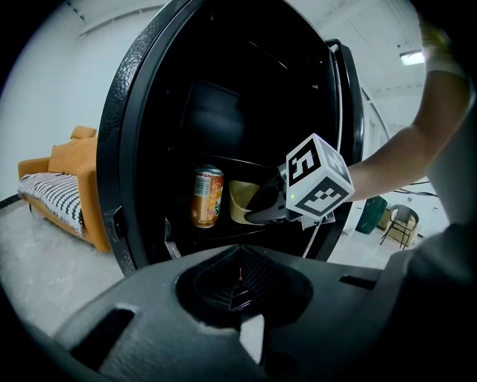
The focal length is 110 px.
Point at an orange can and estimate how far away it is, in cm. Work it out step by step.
Pixel: (209, 178)
Endpoints: (193, 194), (221, 198)
Size in the image = √((221 - 193)² + (198 - 194)²) = 28 px
Physical size ≈ 5.3 cm
Depth = focal length × physical size / size in the image = 110 × 5.3 / 28 = 20.8 cm
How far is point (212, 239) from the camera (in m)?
0.203
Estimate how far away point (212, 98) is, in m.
0.321
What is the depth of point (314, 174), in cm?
10.5
